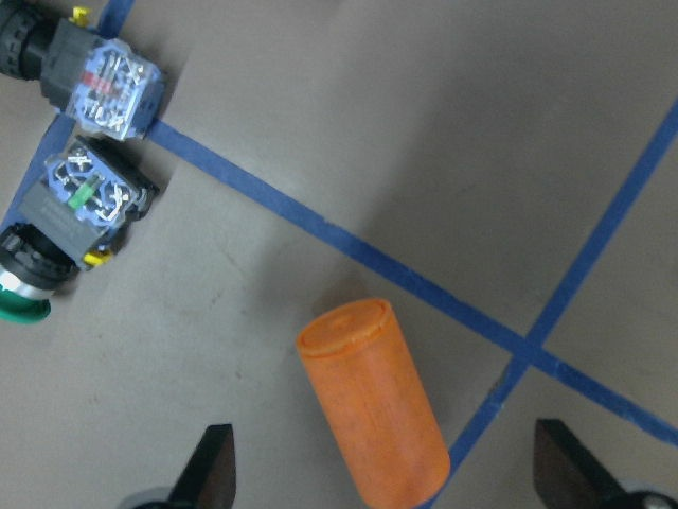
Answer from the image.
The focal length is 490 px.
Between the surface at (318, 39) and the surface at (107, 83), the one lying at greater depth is the surface at (318, 39).
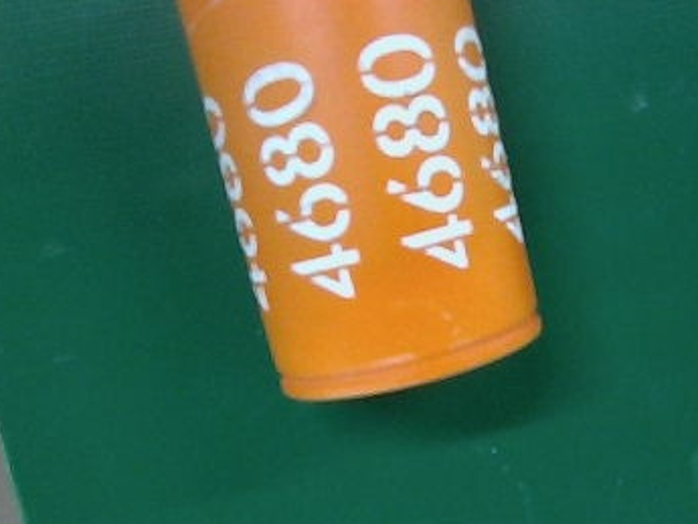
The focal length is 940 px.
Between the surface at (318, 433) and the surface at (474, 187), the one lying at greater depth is the surface at (318, 433).
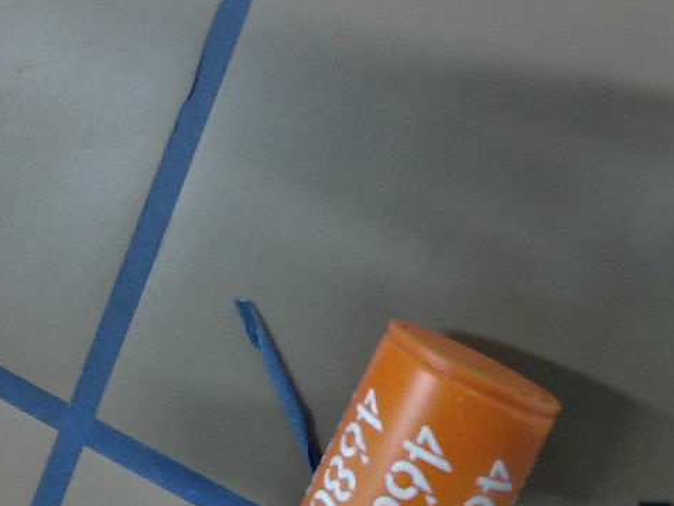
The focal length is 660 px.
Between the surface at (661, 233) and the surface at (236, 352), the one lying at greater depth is the surface at (236, 352).
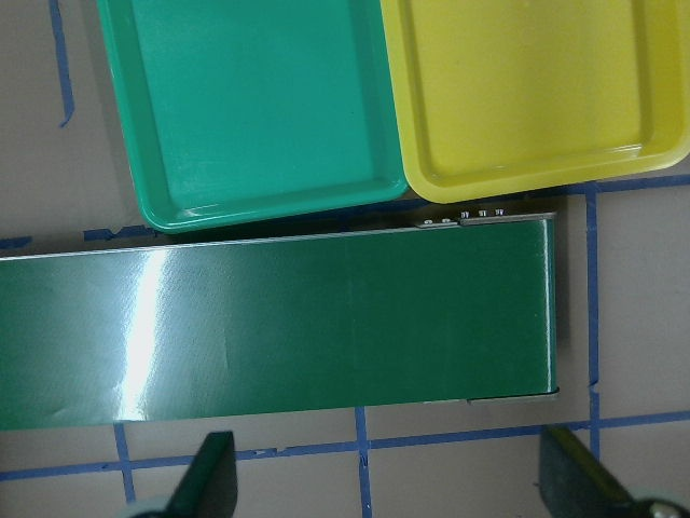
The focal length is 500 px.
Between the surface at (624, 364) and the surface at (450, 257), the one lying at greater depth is the surface at (624, 364).
